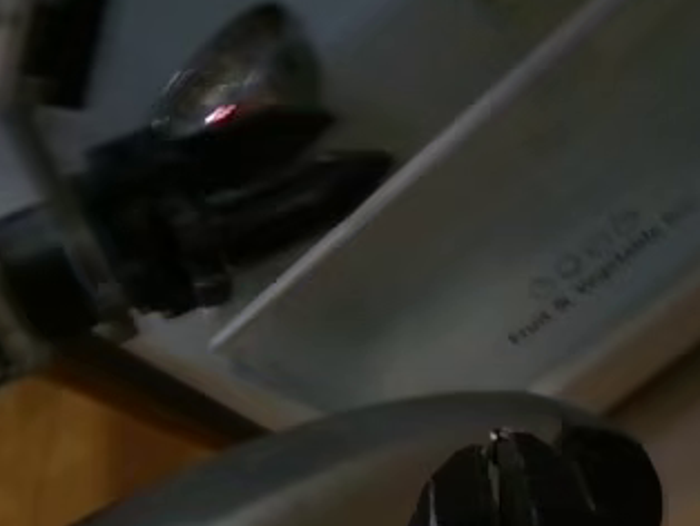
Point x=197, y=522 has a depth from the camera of 0.324 m.
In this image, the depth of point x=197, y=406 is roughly 0.643 m.
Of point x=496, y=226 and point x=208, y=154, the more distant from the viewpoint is point x=496, y=226.
